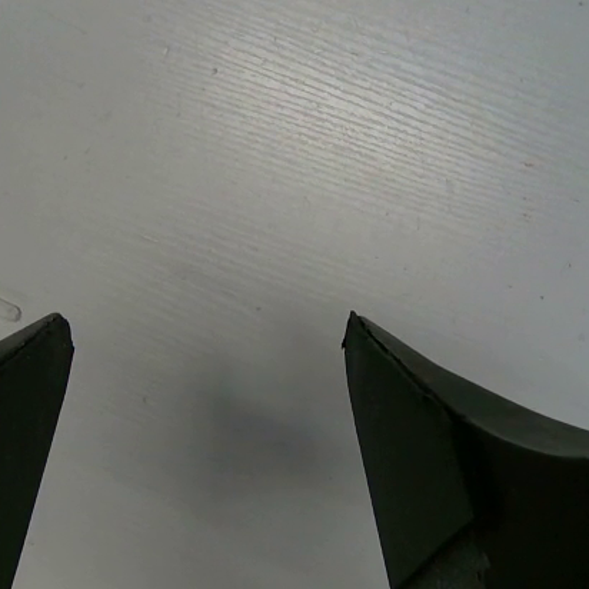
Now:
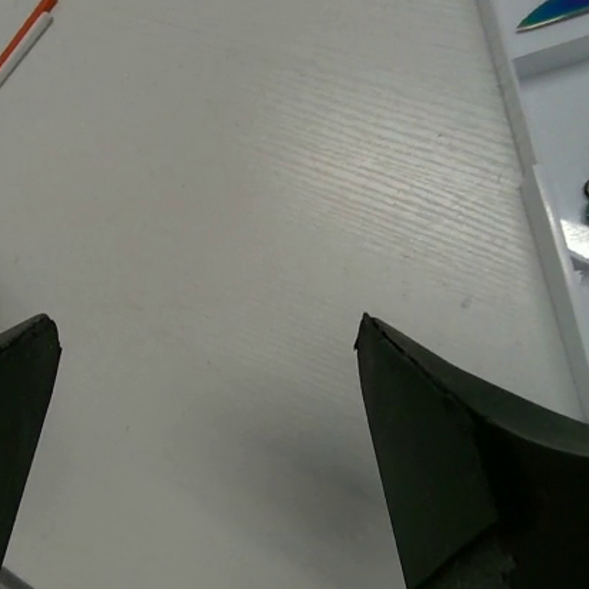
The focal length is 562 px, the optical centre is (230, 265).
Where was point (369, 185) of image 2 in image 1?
[481, 69]
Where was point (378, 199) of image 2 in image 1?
[492, 88]
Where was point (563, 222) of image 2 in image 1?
out of view
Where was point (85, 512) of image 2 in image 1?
[86, 513]
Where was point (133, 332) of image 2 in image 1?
[145, 275]
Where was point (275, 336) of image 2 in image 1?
[350, 273]
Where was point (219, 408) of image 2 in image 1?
[274, 369]
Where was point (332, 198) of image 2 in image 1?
[429, 86]
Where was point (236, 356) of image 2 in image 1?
[296, 301]
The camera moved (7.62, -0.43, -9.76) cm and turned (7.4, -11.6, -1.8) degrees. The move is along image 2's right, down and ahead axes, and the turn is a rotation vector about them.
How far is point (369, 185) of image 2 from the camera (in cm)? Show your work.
Match in image 1: (481, 69)
Lens distortion: small
Corrected for the turn = (481, 69) rotated by (-7.4, 11.6, 1.8) degrees = (626, 139)
Disparity in x = 626 - 369 = 257 px
Pixels from centre = 626 - 230 = 396 px
Depth = (focal length · move right - pixels from centre · move ahead) / disparity = (562 · 7.62 - 396 · (-9.76)) / 257 = (4282.44 - (-3864.96)) / 257 = 8147.4 / 257 = 31.7 cm
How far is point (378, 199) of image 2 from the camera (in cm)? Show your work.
Match in image 1: (492, 88)
Lens distortion: small
Corrected for the turn = (492, 88) rotated by (-7.4, 11.6, 1.8) degrees = (640, 159)
Disparity in x = 640 - 378 = 262 px
Pixels from centre = 640 - 230 = 410 px
Depth = (focal length · move right - pixels from centre · move ahead) / disparity = (562 · 7.62 - 410 · (-9.76)) / 262 = (4282.44 - (-4001.6)) / 262 = 8284.04 / 262 = 31.6 cm
